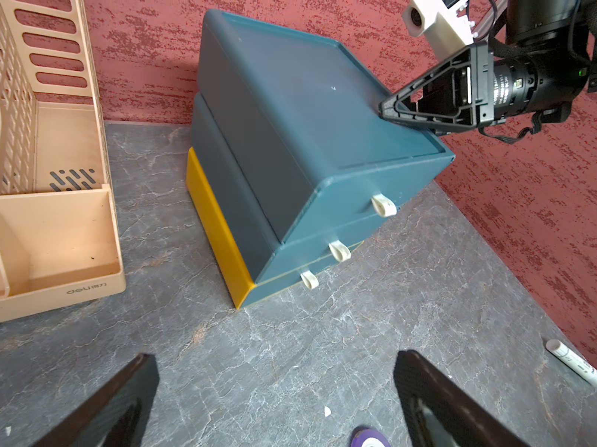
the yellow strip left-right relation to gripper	left
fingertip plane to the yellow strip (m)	0.194
